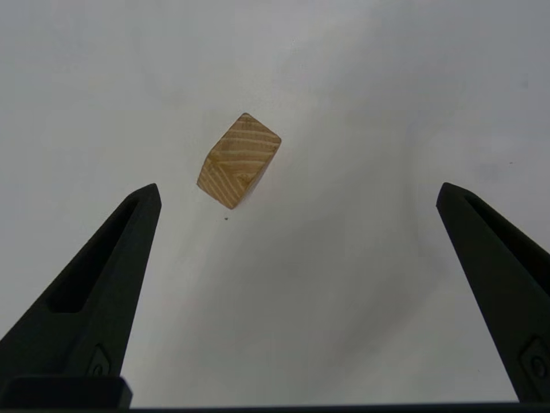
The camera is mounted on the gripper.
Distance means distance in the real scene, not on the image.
The estimated distance from point (66, 253) to point (128, 183) is 6 cm.
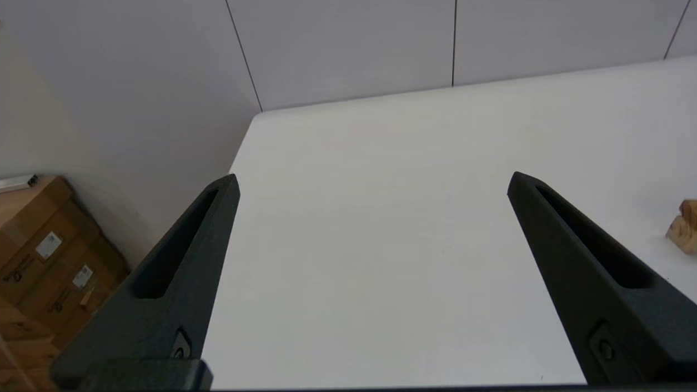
The estimated distance from point (22, 378) to point (24, 41) is 93 cm.
